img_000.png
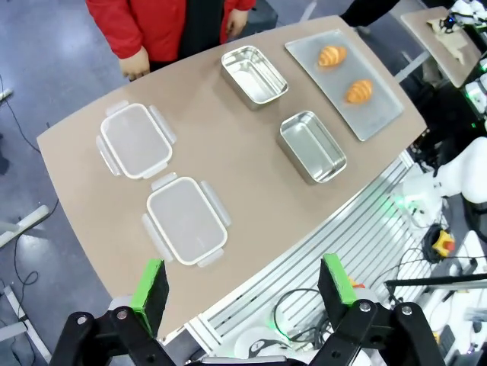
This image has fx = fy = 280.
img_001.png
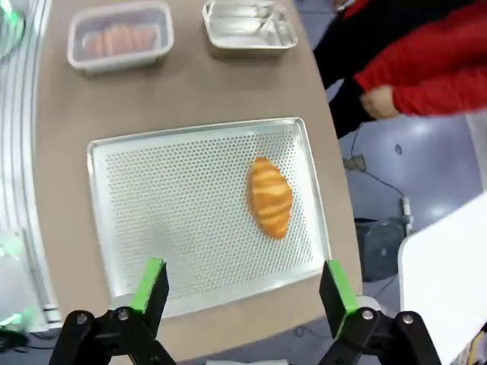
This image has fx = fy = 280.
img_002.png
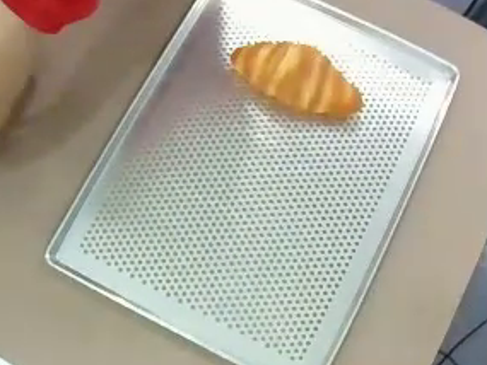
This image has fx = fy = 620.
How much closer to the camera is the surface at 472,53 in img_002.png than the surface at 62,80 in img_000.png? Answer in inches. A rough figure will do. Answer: 32 inches
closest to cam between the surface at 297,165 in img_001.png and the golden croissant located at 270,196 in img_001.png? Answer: The golden croissant located at 270,196 in img_001.png
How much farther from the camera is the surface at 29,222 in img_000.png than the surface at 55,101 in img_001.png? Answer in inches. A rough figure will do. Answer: 33 inches
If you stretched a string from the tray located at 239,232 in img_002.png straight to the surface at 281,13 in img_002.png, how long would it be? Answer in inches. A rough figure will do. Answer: 11 inches
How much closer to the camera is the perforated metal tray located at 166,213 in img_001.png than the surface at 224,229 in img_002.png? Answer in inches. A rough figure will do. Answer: 7 inches
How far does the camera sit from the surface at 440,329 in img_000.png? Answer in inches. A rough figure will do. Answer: 32 inches
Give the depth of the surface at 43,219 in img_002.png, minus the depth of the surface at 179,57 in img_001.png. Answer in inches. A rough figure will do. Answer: 6 inches
